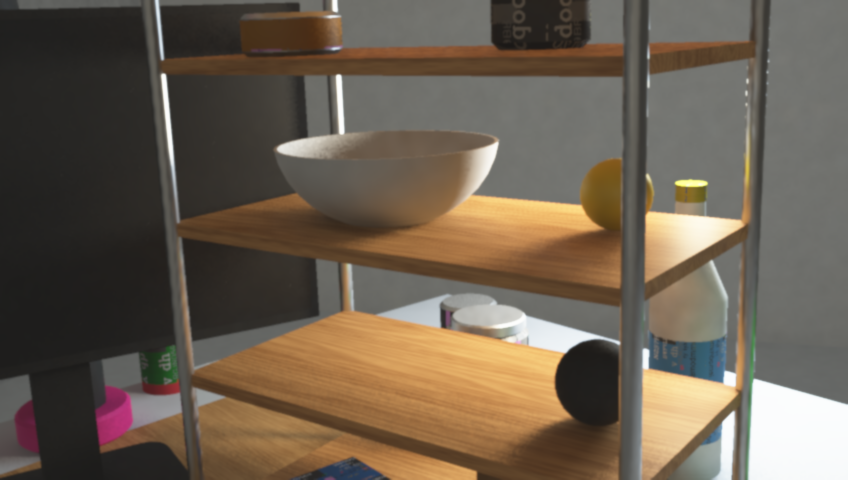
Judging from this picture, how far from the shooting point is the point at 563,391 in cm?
71.6

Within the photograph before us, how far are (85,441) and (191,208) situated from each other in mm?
260

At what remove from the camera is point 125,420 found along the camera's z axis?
3.676ft

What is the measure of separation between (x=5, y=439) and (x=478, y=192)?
3.29 meters

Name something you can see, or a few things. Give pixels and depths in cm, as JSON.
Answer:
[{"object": "bowl", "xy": [387, 179], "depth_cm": 73.3}, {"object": "ball", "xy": [590, 382], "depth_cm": 70.0}]

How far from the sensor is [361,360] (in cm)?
89.4

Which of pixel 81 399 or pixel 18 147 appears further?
pixel 81 399

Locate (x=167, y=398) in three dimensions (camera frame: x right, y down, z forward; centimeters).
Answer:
(-33.3, 20.6, 123.2)

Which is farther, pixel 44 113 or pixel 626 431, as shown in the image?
pixel 44 113

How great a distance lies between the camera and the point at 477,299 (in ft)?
4.05

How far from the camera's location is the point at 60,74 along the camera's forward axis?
0.88m

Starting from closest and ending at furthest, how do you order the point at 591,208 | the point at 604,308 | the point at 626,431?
the point at 626,431 < the point at 591,208 < the point at 604,308

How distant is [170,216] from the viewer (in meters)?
0.84

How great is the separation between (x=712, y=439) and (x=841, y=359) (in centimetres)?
317.5

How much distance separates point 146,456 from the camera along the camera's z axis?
1040mm

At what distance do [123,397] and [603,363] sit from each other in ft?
2.20

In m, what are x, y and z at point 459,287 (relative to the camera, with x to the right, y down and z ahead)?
(0.166, 0.222, 4.427)

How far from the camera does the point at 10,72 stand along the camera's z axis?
85.9cm
